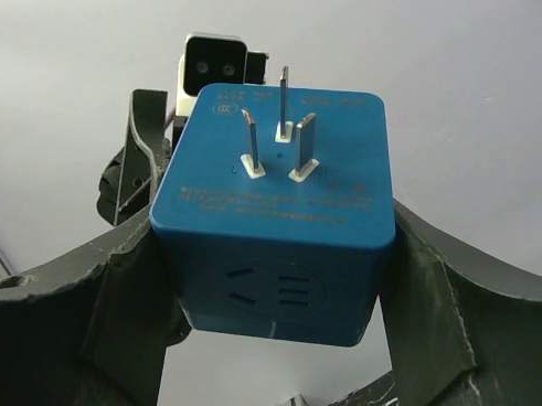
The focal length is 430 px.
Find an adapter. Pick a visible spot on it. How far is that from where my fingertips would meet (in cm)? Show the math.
Where the fingertips would meet: at (276, 202), depth ≈ 14.9 cm
Adapter: at (273, 213), depth ≈ 10.3 cm
Forward = object depth - fingertip depth = 10.3 - 14.9 = -4.6 cm
Right of the fingertips ≈ 0.0 cm
Down from the fingertips ≈ -0.3 cm
Distance = √(forward² + right² + down²) = √((-4.6)² + 0.0² + (-0.3)²) = 4.6 cm
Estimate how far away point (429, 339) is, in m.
0.089
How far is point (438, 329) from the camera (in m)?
0.084
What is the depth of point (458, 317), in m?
0.074
